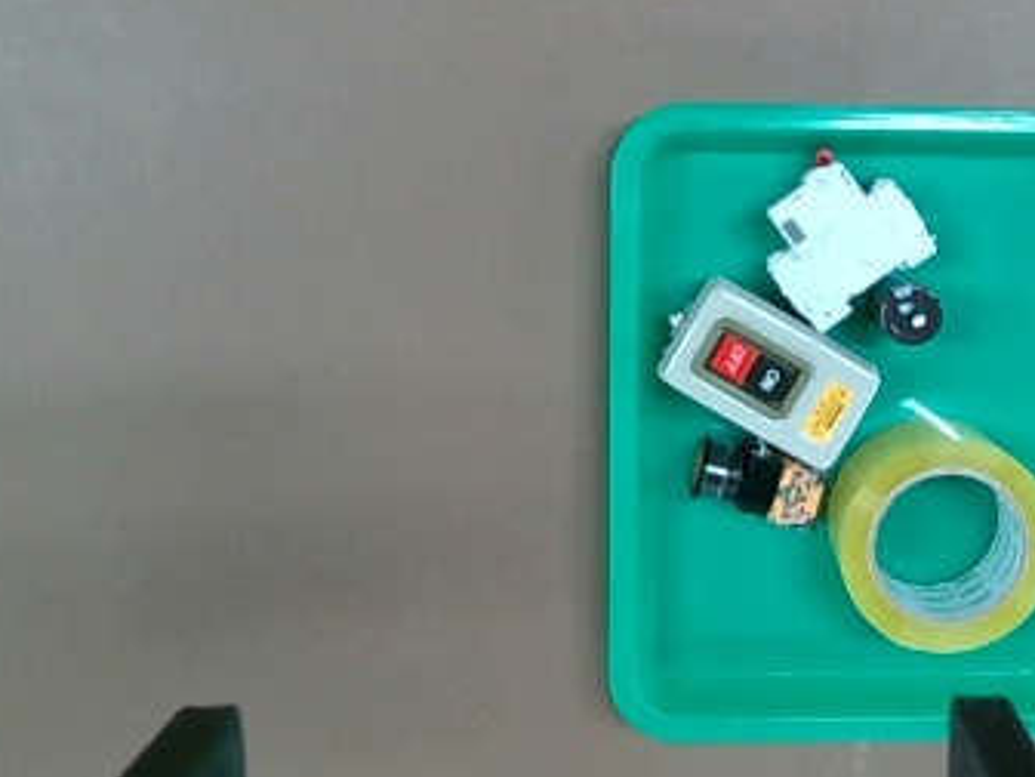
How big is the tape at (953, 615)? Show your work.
True span ≈ 12.0 cm
Opposite edges: (856, 453), (1024, 621)
Span in pixels = √((1024 − 856)² + (621 − 453)²) = 238 px
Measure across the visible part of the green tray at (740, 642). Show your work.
True span ≈ 33.1 cm
Opposite edges: (870, 109), (870, 738)
Span in pixels = 738 − 109 = 629 px
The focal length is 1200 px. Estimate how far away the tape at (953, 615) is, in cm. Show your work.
Depth = focal length × true span ÷ span in pixels = 1200 × 12.0 ÷ 238 = 60.5 cm
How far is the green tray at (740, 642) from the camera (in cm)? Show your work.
Depth = focal length × true span ÷ span in pixels = 1200 × 33.1 ÷ 629 = 63.1 cm
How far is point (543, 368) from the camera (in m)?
0.635
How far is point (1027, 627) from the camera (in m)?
0.647
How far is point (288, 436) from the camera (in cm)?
63.6
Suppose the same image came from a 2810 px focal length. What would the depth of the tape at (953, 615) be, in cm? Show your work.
Depth = focal length × true span ÷ span in pixels = 2810 × 12.0 ÷ 238 = 141.7 cm
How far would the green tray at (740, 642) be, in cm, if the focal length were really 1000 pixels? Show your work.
Depth = focal length × true span ÷ span in pixels = 1000 × 33.1 ÷ 629 = 52.6 cm
